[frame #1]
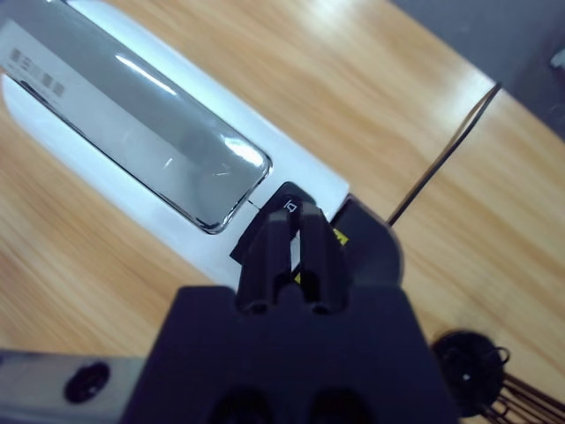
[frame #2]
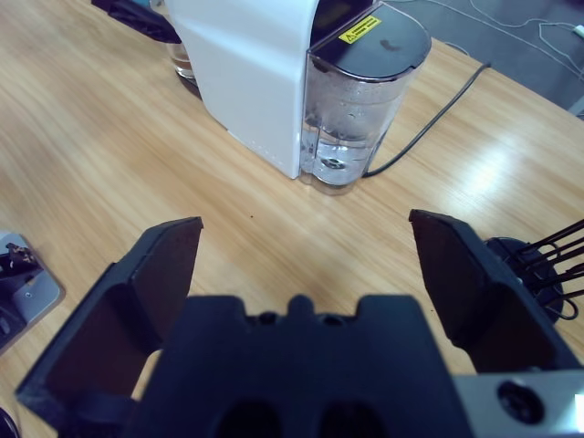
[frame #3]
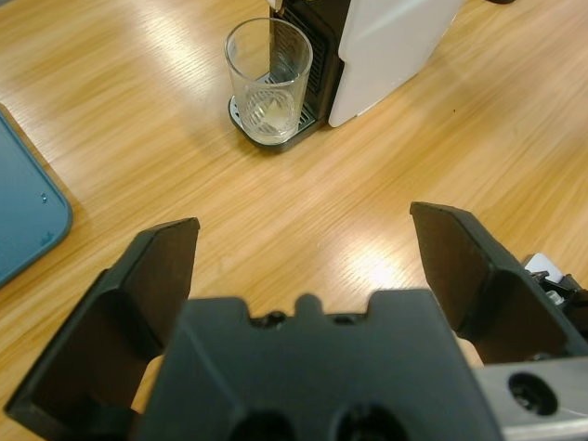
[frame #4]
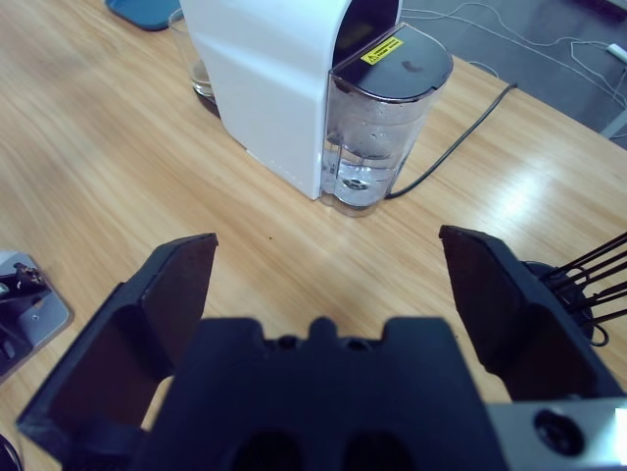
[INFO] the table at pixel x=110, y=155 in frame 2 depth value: 35.9cm.
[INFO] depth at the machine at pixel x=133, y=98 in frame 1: 12.9cm.
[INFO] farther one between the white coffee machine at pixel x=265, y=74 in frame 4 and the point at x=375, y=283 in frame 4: The point at x=375, y=283 in frame 4.
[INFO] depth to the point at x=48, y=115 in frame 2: 38.3cm.
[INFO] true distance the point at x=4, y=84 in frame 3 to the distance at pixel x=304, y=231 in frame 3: 39.2cm.
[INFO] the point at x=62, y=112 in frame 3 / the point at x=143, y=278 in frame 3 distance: 35.1cm.
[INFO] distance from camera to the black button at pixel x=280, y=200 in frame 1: 12.8cm.
